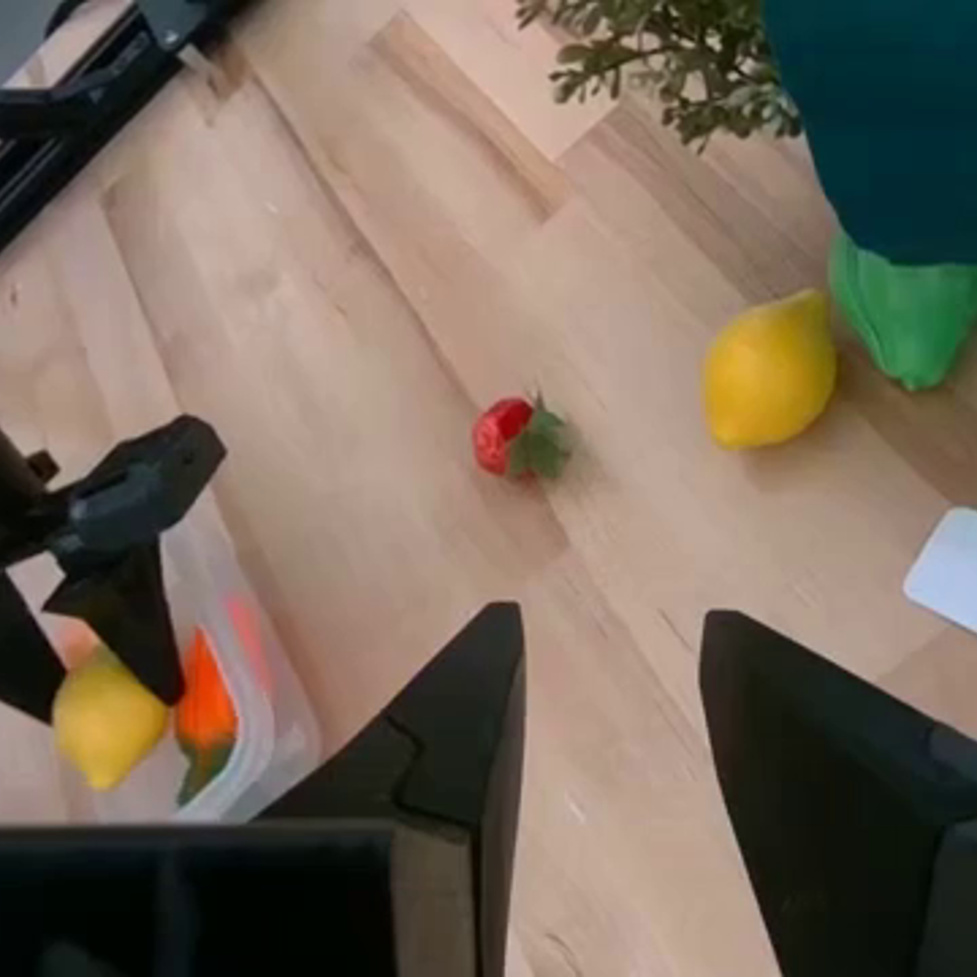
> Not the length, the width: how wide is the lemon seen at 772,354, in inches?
1.7 inches
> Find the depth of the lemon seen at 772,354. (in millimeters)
288 millimeters
